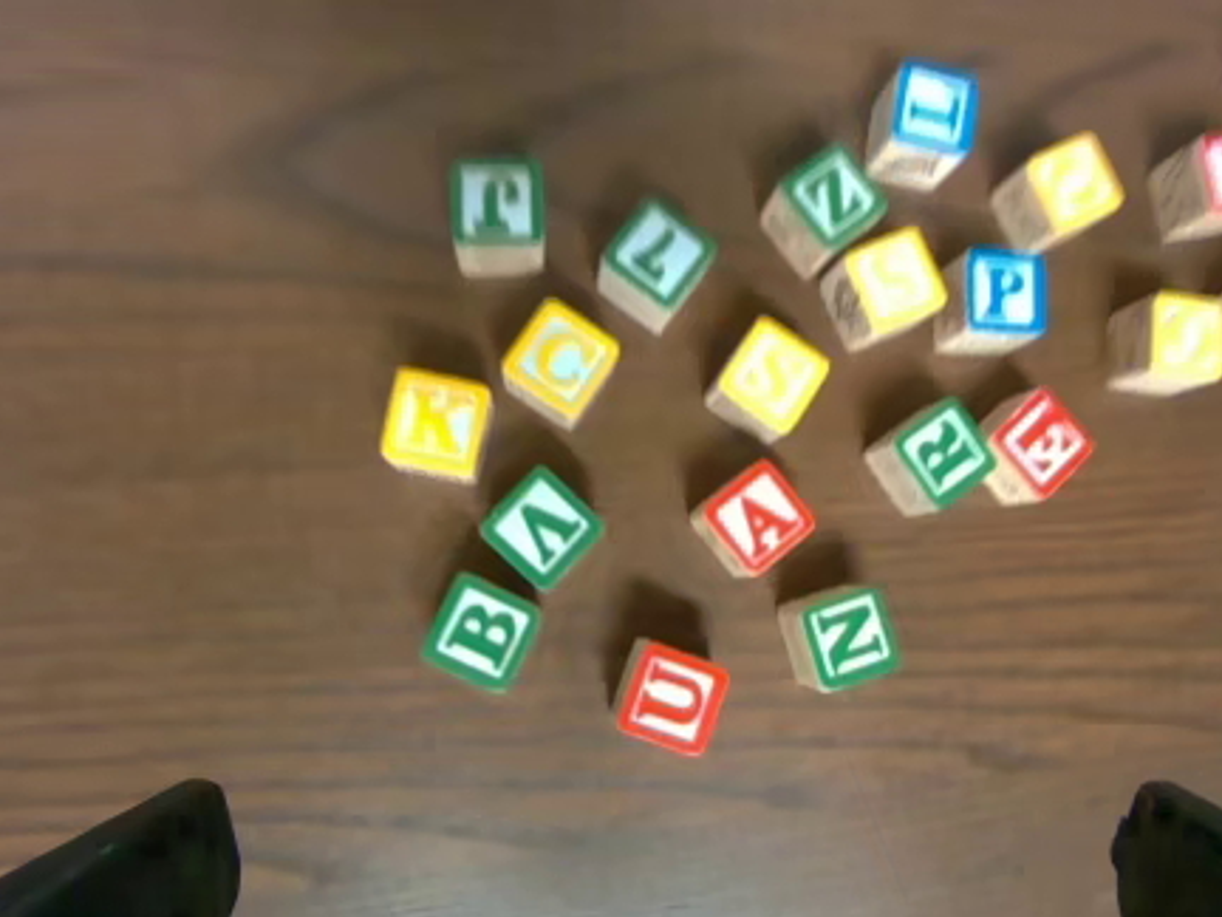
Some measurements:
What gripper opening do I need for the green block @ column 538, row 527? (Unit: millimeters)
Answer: 30 mm.
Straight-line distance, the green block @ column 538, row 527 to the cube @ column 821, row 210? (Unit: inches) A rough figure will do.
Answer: 6 in.
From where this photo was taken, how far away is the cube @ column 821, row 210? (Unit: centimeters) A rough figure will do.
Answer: 32 cm.
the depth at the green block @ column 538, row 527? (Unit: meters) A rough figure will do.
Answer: 0.30 m.
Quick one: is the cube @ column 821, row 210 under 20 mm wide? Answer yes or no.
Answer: No.
